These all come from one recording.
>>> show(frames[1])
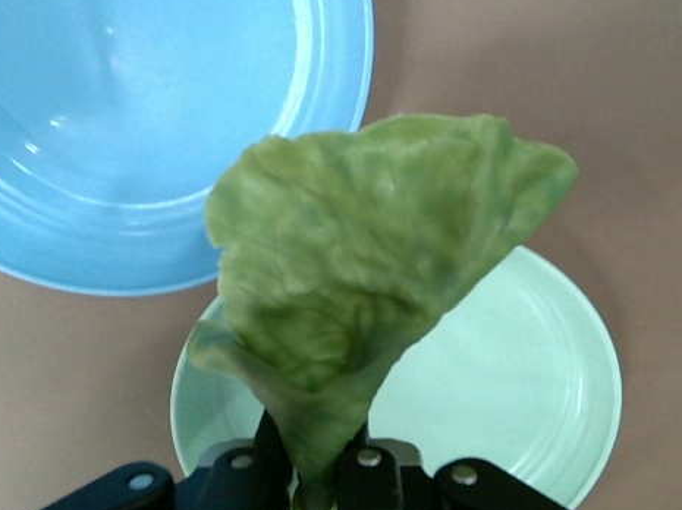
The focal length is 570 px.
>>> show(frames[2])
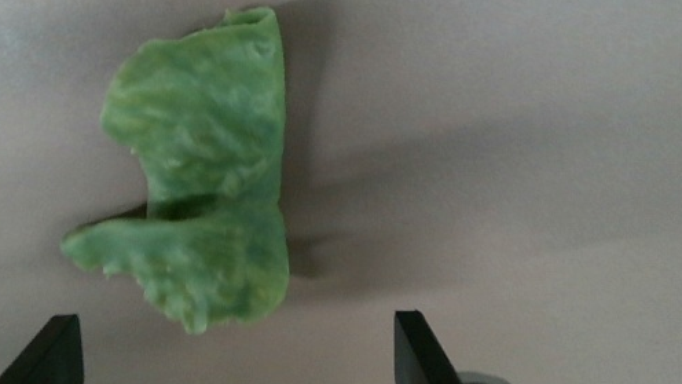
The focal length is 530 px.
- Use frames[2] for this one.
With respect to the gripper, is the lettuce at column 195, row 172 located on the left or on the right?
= left
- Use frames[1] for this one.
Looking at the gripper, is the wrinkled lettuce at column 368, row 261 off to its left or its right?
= right
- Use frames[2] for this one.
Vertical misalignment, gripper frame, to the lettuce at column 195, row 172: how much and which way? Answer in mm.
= 39 up
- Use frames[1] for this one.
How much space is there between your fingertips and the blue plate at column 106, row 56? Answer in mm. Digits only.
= 155
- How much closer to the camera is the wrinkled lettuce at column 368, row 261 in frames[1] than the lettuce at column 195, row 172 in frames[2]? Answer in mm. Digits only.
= 73
